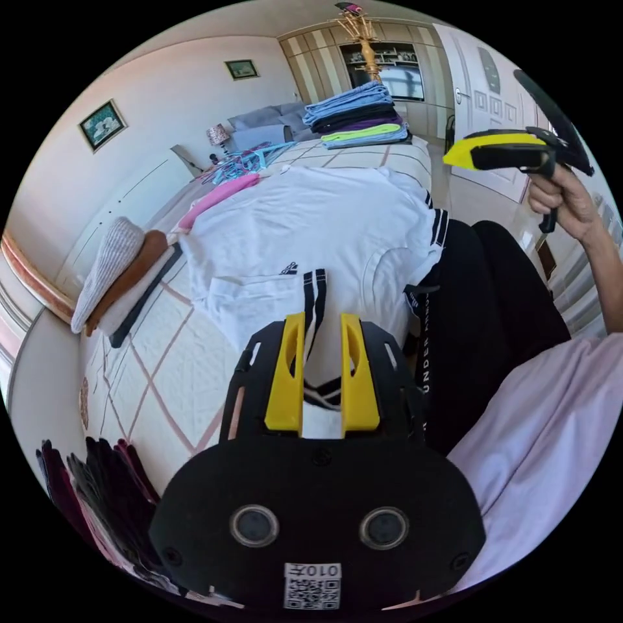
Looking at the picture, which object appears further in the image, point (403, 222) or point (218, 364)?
point (403, 222)

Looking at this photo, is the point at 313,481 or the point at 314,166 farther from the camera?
the point at 314,166

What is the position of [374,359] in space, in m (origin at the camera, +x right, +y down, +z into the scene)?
(0.030, 0.020, 0.087)

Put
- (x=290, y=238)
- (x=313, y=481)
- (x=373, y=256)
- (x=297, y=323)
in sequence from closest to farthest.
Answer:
(x=313, y=481)
(x=297, y=323)
(x=373, y=256)
(x=290, y=238)

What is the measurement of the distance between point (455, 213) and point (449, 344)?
1589 mm

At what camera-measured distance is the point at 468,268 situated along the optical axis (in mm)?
260

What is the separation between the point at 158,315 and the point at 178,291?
0.284ft

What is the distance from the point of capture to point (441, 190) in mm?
1269

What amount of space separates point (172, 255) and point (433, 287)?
0.699 metres

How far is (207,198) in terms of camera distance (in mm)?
605

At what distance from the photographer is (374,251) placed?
0.277 metres

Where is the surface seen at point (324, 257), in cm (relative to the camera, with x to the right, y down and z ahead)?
(1.7, -9.9, 29.1)

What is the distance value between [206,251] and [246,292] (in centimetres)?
27.2

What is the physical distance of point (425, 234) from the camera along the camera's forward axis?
312mm

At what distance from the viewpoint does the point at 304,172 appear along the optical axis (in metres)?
0.516

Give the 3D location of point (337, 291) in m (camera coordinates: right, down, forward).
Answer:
(0.033, -0.038, 0.258)

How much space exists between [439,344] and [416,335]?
6.9cm

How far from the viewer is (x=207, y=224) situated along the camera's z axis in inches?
19.69

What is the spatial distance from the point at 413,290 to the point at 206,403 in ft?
1.201

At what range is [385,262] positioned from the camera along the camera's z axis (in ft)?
0.887

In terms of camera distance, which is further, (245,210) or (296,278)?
(245,210)

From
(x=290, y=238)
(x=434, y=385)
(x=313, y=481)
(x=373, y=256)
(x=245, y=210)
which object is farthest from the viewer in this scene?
(x=245, y=210)

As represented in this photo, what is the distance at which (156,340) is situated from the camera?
13.07 inches
